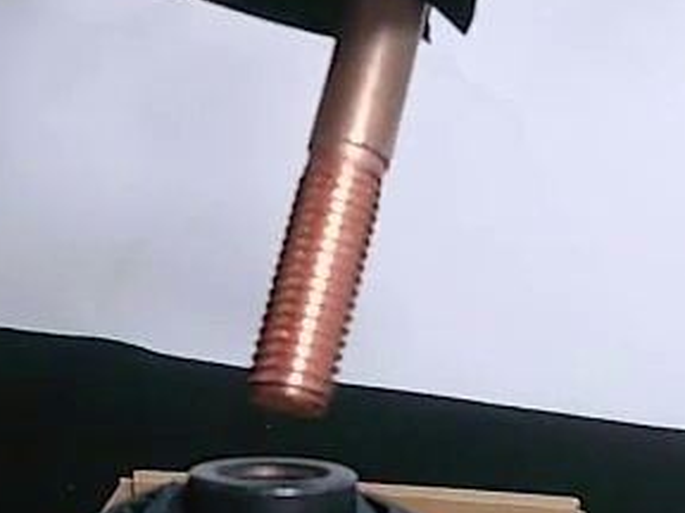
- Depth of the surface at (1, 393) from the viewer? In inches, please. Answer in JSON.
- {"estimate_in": 20.9}
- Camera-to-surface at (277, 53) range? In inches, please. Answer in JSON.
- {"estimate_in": 19.1}
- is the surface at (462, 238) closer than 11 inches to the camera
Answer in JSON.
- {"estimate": false}
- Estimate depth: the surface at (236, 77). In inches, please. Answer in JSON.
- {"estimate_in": 19.5}
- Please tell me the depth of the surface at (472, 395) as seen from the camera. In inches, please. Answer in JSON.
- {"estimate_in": 20.1}
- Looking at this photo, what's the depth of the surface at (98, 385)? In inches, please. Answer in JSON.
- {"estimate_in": 21.2}
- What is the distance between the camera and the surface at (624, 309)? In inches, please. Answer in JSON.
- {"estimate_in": 18.6}
